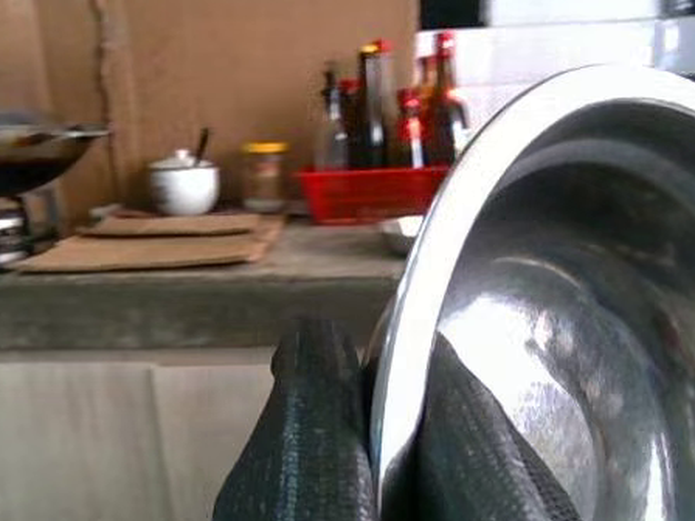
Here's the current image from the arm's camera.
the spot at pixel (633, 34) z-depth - 45.0 inches.
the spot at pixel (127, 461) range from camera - 27.6 inches.
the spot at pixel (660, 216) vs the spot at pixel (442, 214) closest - The spot at pixel (442, 214).
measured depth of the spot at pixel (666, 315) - 6.2 inches.
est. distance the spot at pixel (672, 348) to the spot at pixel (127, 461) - 26.4 inches.
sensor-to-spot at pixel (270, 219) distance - 41.2 inches.
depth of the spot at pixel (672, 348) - 6.3 inches.
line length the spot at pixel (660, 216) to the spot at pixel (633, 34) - 45.3 inches.
